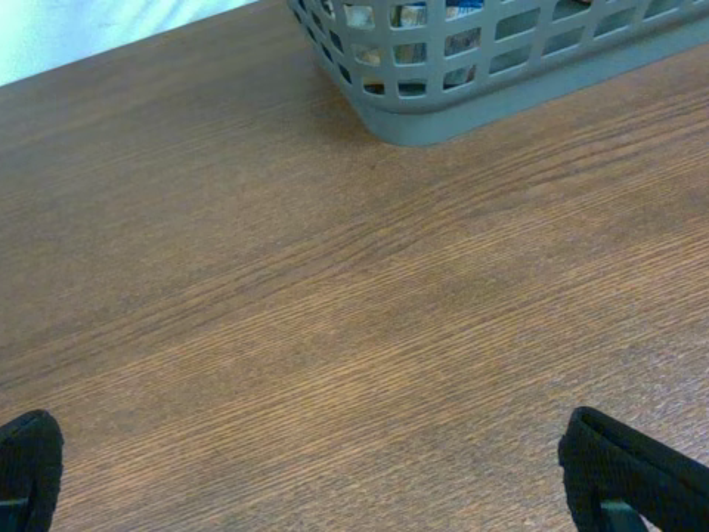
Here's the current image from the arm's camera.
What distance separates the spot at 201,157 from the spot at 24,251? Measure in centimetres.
approximately 14.4 centimetres
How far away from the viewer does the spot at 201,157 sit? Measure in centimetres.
approximately 36.9 centimetres
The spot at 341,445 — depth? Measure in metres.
approximately 0.216 metres
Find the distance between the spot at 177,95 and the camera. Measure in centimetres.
approximately 43.6 centimetres
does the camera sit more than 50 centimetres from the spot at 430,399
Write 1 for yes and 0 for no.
0
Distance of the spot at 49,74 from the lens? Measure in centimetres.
approximately 50.8 centimetres
